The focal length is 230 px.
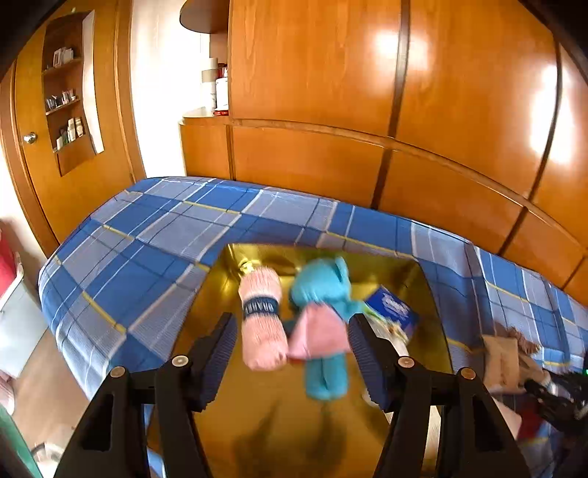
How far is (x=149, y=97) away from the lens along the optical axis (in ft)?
3.247

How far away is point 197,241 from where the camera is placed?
0.376 m

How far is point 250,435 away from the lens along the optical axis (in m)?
0.166

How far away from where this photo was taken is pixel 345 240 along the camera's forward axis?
0.386 m

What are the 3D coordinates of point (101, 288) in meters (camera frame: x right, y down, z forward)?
(-0.322, 0.054, 0.277)

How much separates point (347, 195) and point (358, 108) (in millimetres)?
204

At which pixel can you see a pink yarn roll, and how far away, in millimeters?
[262,316], 224 millimeters

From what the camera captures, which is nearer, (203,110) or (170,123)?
(203,110)

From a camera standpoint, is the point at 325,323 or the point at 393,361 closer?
the point at 393,361

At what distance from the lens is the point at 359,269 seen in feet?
1.000

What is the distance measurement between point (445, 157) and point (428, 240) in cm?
18.0

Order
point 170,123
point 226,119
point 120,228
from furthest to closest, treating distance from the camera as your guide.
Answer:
point 170,123
point 226,119
point 120,228

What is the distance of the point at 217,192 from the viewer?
51.1cm

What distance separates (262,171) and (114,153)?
1415 mm

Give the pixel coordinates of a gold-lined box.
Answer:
(228, 313)

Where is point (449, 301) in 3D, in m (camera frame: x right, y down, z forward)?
(0.246, 0.071, 0.288)

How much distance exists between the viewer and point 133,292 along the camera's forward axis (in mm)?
281

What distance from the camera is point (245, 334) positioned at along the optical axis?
0.214 meters

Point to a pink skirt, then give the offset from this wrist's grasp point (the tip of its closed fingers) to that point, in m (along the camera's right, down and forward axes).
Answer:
[323,313], offset (0.031, 0.022, 0.089)

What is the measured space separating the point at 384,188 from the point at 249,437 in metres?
0.498

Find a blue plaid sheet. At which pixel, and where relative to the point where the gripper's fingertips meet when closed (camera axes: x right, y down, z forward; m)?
[154, 235], offset (-0.271, -0.075, 0.254)

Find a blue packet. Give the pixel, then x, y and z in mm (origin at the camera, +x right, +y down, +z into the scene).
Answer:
(393,309), at (121, 63, 245)
